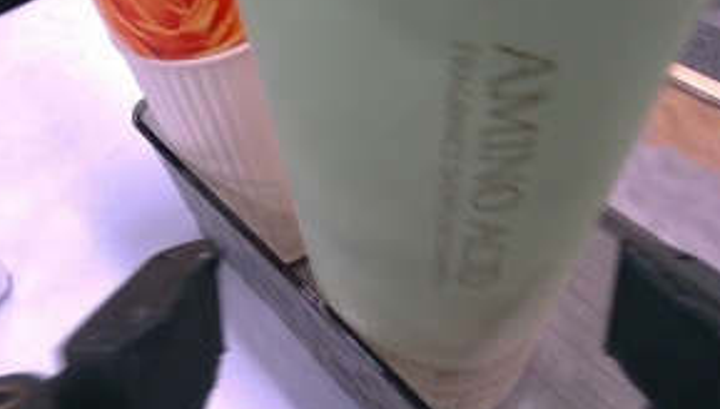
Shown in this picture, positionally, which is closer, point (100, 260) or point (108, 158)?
point (100, 260)

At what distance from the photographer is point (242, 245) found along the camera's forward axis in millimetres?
183

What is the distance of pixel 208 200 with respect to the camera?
0.182 metres

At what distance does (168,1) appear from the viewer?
0.462 ft

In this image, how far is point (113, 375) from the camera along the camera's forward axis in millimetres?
62

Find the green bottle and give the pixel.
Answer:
[464,128]

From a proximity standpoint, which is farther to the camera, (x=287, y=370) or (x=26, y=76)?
(x=26, y=76)

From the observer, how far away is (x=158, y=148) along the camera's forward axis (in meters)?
0.196

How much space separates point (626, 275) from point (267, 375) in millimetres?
163

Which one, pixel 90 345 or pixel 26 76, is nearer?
pixel 90 345

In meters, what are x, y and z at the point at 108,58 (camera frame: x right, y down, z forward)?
(-0.162, -0.094, 0.357)

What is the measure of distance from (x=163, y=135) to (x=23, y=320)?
0.398 feet

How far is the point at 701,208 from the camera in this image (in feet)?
0.707

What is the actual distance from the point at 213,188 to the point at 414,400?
0.349 ft

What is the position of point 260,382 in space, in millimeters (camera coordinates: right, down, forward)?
(-40, 72, 216)

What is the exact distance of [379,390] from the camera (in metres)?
0.152

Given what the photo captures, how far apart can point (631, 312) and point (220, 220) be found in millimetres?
137

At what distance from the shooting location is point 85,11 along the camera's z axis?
39.2 centimetres
